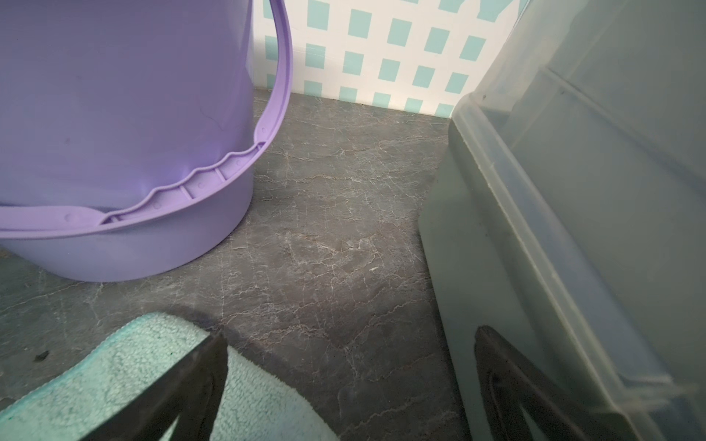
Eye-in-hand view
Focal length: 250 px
i need the depth for pixel (431,250)
Answer in inches. A rough figure will do. Return JSON.
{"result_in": 8}
Which is farther away in this picture, pixel (304,422) or pixel (91,197)? Return JSON.
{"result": "pixel (304,422)"}
What's the depth of pixel (564,91) in this frame? Answer in inches. A rough figure will do. Return JSON.
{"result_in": 4}
Tell me the distance between the camera and pixel (388,37). Answer in inches. A rough figure will do. Return JSON.
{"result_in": 16}
